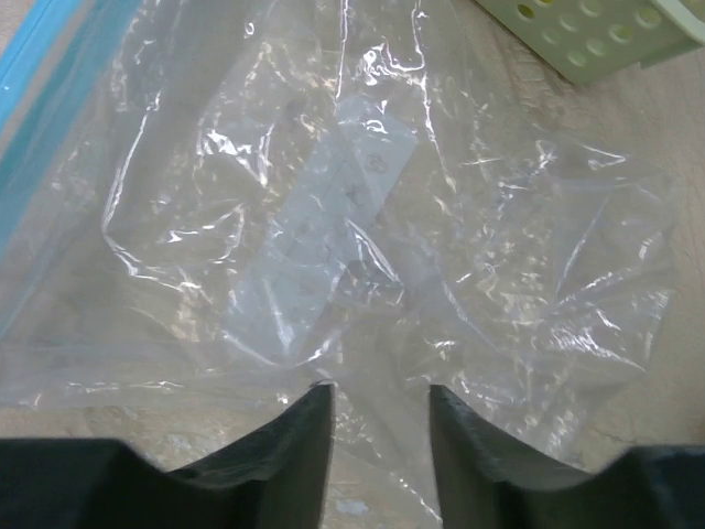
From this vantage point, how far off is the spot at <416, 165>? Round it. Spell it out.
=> Twenty-two centimetres.
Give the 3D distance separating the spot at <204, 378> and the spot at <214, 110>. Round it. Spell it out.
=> Twelve centimetres.
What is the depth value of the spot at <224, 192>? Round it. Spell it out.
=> Twenty-one centimetres.
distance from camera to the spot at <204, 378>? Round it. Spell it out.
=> Twenty-two centimetres.
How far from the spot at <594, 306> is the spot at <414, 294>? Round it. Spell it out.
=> Nine centimetres.
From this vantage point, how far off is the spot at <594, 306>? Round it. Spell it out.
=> Twenty-four centimetres.
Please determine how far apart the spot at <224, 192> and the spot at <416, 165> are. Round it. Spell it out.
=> Nine centimetres.
